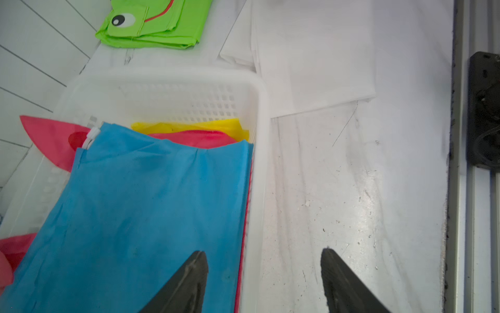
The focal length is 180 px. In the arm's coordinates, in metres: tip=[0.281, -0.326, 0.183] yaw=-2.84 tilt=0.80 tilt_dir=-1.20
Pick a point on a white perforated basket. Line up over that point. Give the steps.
White perforated basket: pixel (189, 100)
Going straight down, the gripper lands at: (264, 233)
Offset right in the image ≈ -0.100 m
Offset up in the image ≈ 0.167 m
Image right, in the arm's axes = (cos(yaw), sin(yaw)) = (cos(-2.84), sin(-2.84)) = (-0.955, -0.297)
Image up, in the arm's axes = (-sin(yaw), cos(yaw)) = (0.297, -0.955)
Move = offset right · image right + offset up · image up = -0.100 · (-0.955, -0.297) + 0.167 · (0.297, -0.955) = (0.145, -0.130) m
New position = tip + move = (0.281, -0.326) + (0.145, -0.130) = (0.426, -0.456) m
Length of the move = √(0.145² + (-0.130)²) = 0.195 m
Lined up to begin with (within 0.02 m)? 0.195 ≥ 0.02, so no
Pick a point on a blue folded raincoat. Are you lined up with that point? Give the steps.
Blue folded raincoat: pixel (151, 206)
Going straight down, the gripper lands at: (264, 233)
Offset right in the image ≈ -0.127 m
Offset up in the image ≈ 0.031 m
Image right, in the arm's axes = (cos(yaw), sin(yaw)) = (cos(-2.84), sin(-2.84)) = (-0.955, -0.297)
Image up, in the arm's axes = (-sin(yaw), cos(yaw)) = (0.297, -0.955)
Move = offset right · image right + offset up · image up = -0.127 · (-0.955, -0.297) + 0.031 · (0.297, -0.955) = (0.130, 0.008) m
New position = tip + move = (0.281, -0.326) + (0.130, 0.008) = (0.411, -0.318) m
Length of the move = √(0.130² + 0.008²) = 0.130 m
Lined up (within 0.02 m)? 0.130 ≥ 0.02, so no
